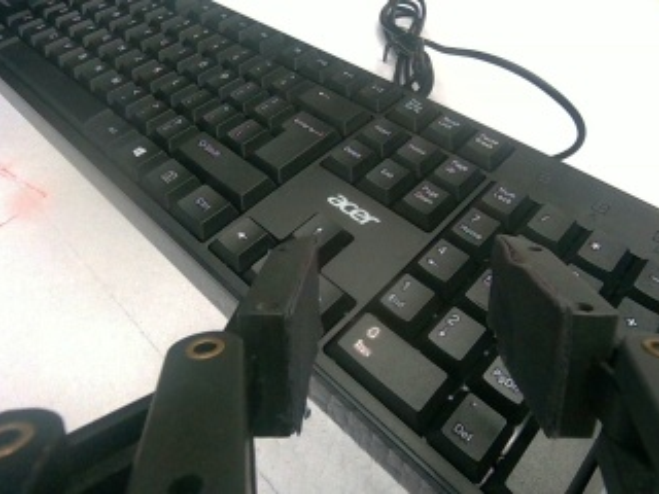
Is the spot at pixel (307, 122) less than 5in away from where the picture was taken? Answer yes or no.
no
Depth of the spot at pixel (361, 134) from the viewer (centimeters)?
approximately 19.1cm
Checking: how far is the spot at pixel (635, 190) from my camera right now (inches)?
approximately 7.4in
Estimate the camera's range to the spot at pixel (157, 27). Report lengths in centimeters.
approximately 27.6cm
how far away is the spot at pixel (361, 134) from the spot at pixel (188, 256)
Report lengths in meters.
approximately 0.086m
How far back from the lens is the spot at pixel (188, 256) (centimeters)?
approximately 17.1cm
